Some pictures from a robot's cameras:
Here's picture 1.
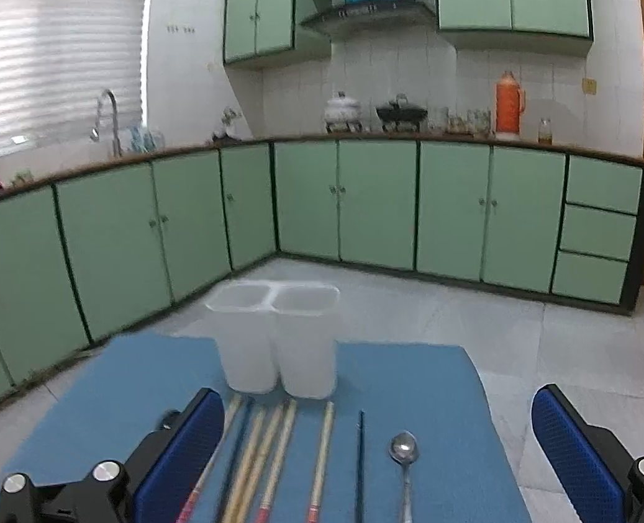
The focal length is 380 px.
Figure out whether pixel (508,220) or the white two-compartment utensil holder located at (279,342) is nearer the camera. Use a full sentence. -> The nearer to the camera, of the white two-compartment utensil holder located at (279,342) and pixel (508,220), is the white two-compartment utensil holder located at (279,342).
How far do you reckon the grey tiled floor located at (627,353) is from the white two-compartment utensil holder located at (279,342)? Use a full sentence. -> The white two-compartment utensil holder located at (279,342) lies at a distance from the grey tiled floor located at (627,353) of about 5.0 ft.
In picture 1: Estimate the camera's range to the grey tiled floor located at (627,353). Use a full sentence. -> From the look of it, the grey tiled floor located at (627,353) is 3.8 ft from the camera.
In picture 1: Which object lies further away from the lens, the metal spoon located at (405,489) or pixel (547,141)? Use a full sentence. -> For the metal spoon located at (405,489) versus pixel (547,141), the deeper object is pixel (547,141).
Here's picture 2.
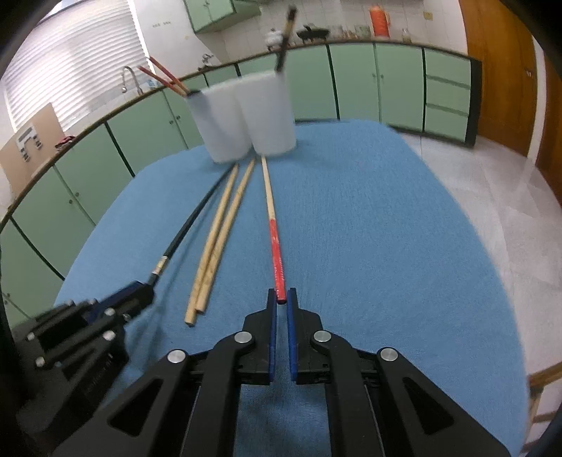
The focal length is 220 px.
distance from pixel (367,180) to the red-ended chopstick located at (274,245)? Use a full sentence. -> Going straight from pixel (367,180) to the red-ended chopstick located at (274,245) covers 0.4 ft.
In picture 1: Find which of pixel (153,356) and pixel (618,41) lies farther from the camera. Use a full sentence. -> Of the pair pixel (153,356) and pixel (618,41), the one farther out is pixel (618,41).
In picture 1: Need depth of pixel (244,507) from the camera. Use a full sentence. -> Pixel (244,507) appears at a camera distance of 0.9 ft.
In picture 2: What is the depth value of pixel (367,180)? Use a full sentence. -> The distance between the camera and pixel (367,180) comes out to 0.7 ft.
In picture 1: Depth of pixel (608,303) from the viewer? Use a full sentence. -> From the lens, pixel (608,303) is about 4.8 ft away.
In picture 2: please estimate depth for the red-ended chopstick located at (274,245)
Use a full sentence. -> Seen from the camera, the red-ended chopstick located at (274,245) lies at a depth of 0.6 ft.
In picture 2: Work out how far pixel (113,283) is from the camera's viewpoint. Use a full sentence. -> The camera sees pixel (113,283) at a depth of 0.6 ft.
